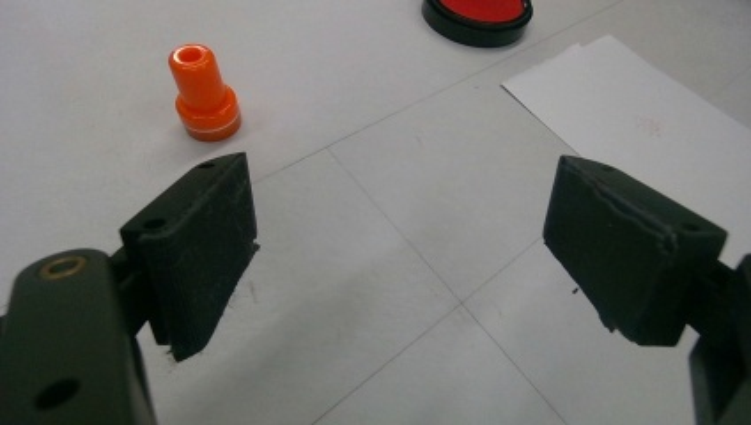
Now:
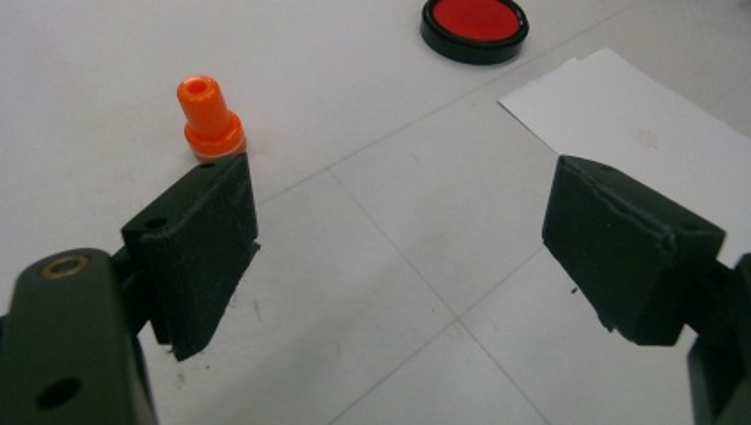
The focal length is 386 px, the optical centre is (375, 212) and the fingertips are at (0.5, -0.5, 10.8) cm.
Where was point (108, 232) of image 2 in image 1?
[95, 212]
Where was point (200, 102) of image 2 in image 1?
[194, 72]
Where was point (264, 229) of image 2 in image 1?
[261, 208]
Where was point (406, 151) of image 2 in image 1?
[408, 132]
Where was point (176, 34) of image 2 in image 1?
[166, 3]
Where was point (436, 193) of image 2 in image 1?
[439, 176]
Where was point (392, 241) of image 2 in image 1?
[393, 223]
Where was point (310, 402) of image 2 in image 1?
[309, 387]
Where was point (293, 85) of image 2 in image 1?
[290, 61]
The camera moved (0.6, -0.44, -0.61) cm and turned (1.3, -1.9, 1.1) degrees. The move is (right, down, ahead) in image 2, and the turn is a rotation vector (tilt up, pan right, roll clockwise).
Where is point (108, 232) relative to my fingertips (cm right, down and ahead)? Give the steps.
Same point in image 1: (95, 212)
Lens distortion: small
Corrected for the turn = (95, 212) rotated by (-1.3, 1.9, -1.1) degrees = (114, 226)
Parallax in x = 114 - 108 = 6 px, too small to triangulate
Depth by eye ≈ 16.0 cm
Right of the camera = (x - centre x) × depth / focal length = (108 - 375) × 16.0 / 386 = -11.1 cm
Down from the camera = (y - centre y) × depth / focal length = (232 - 212) × 16.0 / 386 = 0.8 cm
Offset = (right, down, depth) - fingertips = (-11.1, 0.8, 16.0) - (0.5, -0.5, 10.8) = (-11.6, 1.3, 5.2) cm
Is that point where the fingertips would close? no
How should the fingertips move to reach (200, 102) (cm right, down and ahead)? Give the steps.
Same point in image 1: (194, 72)
Lens distortion: small
Corrected for the turn = (194, 72) rotated by (-1.3, 1.9, -1.1) degrees = (208, 87)
Parallax in y = 87 - 102 = -15 px
Pixels from centre = 87 - 212 = -125 px
Depth = (focal length × move down - pixels from centre × move ahead) / parallax = (386 × (-0.44) - (-125) × (-0.61)) / (-15) = (-169.84 - 76.25) / (-15) = -246.09 / (-15) = 16.4 cm
Right of the camera = (x - centre x) × depth / focal length = (200 - 375) × 16.4 / 386 = -7.4 cm
Down from the camera = (y - centre y) × depth / focal length = (102 - 212) × 16.4 / 386 = -4.7 cm
Offset = (right, down, depth) - fingertips = (-7.4, -4.7, 16.4) - (0.5, -0.5, 10.8) = (-7.9, -4.2, 5.6) cm
Is that point where the fingertips would close? no
